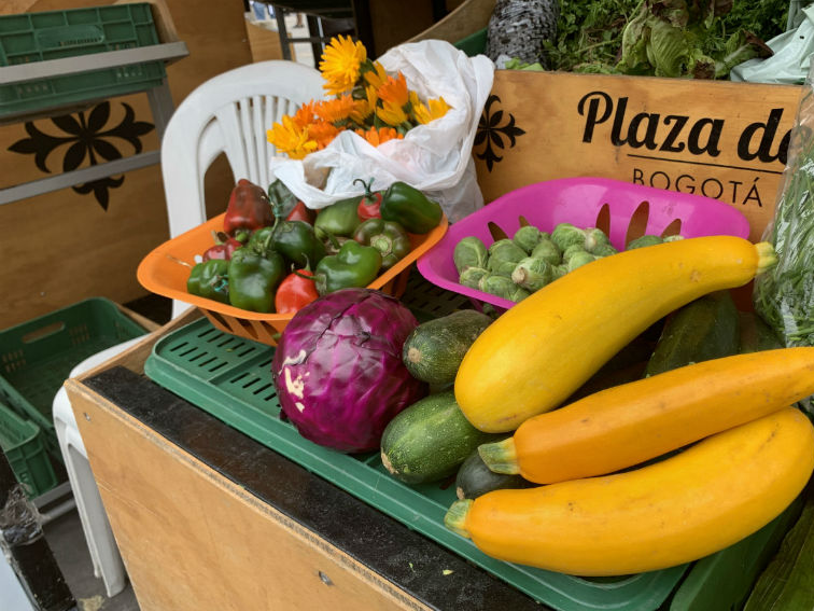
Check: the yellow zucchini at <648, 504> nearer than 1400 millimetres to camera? Yes.
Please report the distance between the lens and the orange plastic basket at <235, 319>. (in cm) 86.1 centimetres.
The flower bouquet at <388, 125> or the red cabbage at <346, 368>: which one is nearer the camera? The red cabbage.
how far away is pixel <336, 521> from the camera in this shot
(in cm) 68.4 centimetres.
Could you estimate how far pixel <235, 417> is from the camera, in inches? 31.0 inches.
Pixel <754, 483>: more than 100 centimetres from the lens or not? No.
